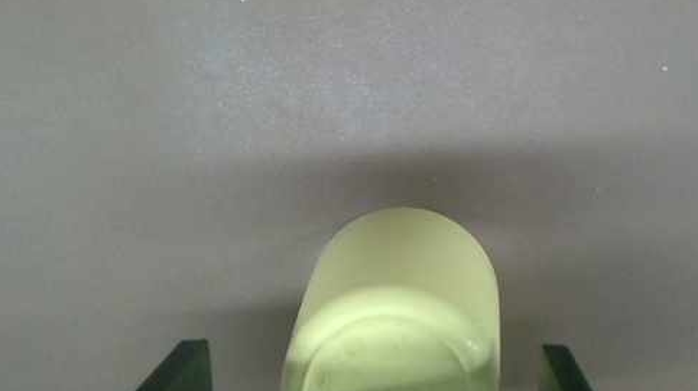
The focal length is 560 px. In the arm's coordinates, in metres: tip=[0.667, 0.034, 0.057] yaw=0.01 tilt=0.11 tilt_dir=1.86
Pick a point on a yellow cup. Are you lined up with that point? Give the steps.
Yellow cup: at (392, 355)
Where the gripper would land: (380, 358)
Error right in the picture ≈ 0.005 m
Error up in the picture ≈ 0.010 m
Picture right, in the arm's axes = (cos(yaw), sin(yaw)) = (cos(0.01), sin(0.01)) = (1.000, 0.010)
Picture up, in the arm's axes = (-sin(yaw), cos(yaw)) = (-0.010, 1.000)
Move = error right × picture right + error up × picture up = 0.005 × (1.000, 0.010) + 0.010 × (-0.010, 1.000) = (0.005, 0.010) m
Goal = tip + move = (0.667, 0.034) + (0.005, 0.010) = (0.672, 0.044) m
Length of the move = √(0.005² + 0.010²) = 0.011 m
Lined up (within 0.02 m)? 0.011 < 0.02, so yes
